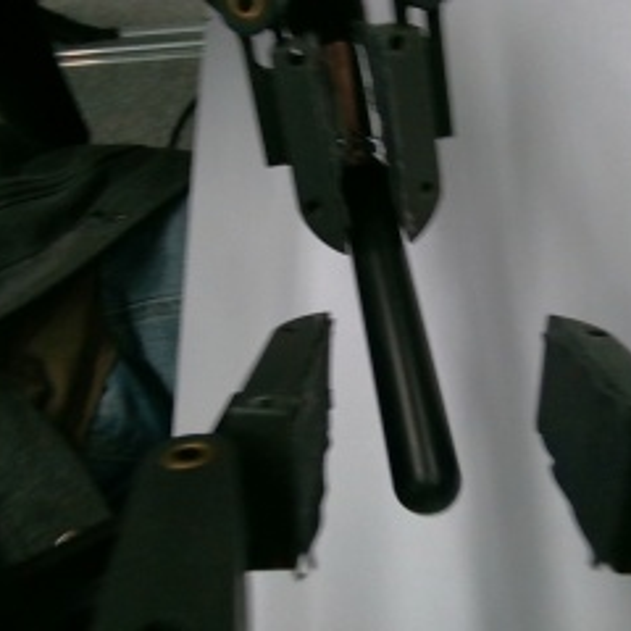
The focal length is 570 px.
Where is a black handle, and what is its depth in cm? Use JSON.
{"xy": [414, 414], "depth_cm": 9.9}
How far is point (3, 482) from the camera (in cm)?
25.1
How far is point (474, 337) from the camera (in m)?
0.20
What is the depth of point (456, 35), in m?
0.26
